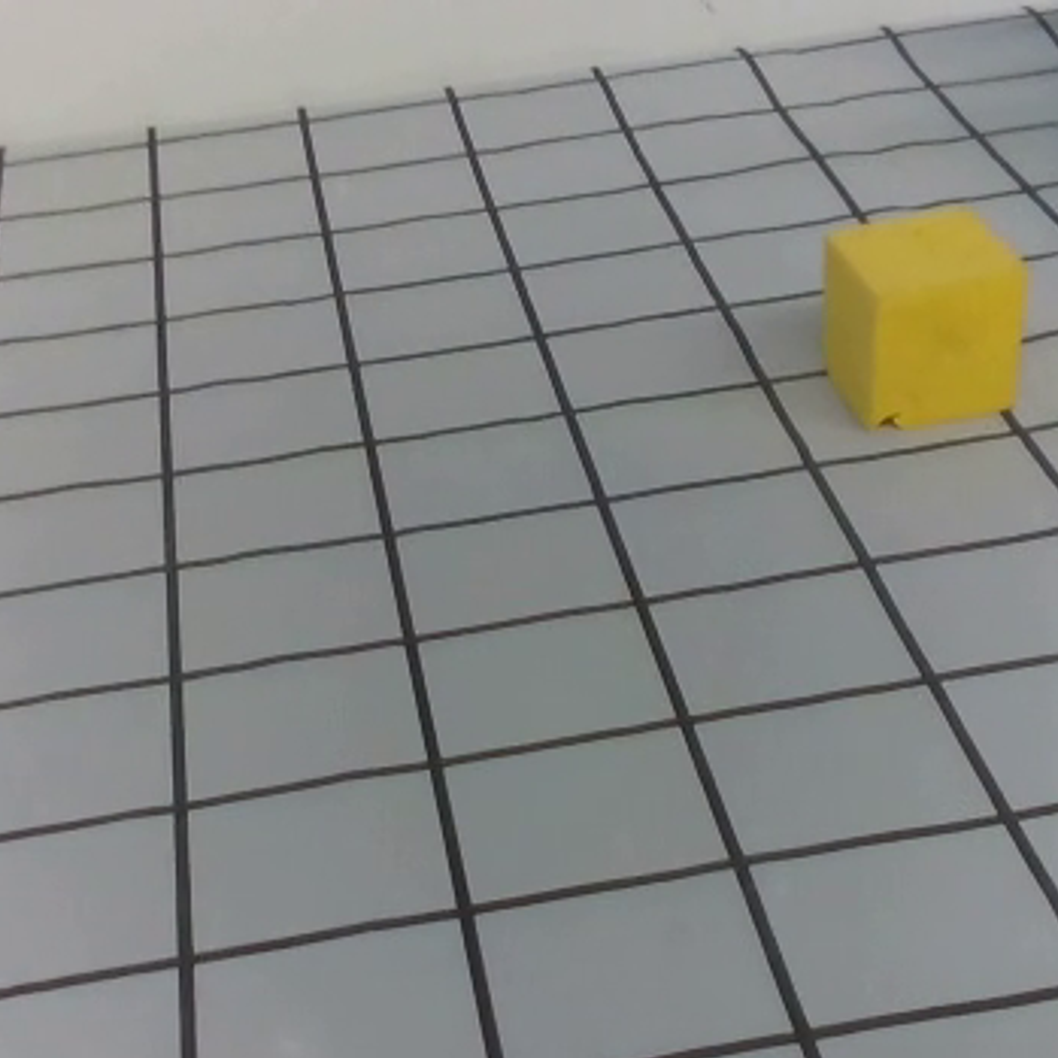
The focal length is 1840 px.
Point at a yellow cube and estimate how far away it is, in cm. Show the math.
Pixel: (926, 289)
Opposite edges: (926, 216), (926, 422)
Span in the image = 422 - 216 = 206 px
True span: about 5.0 cm
Distance from the camera = focal length * true span / span in the image = 1840 * 5.0 / 206 = 44.7 cm
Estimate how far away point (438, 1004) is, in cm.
32.2
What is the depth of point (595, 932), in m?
0.333
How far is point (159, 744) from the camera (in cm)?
38.5
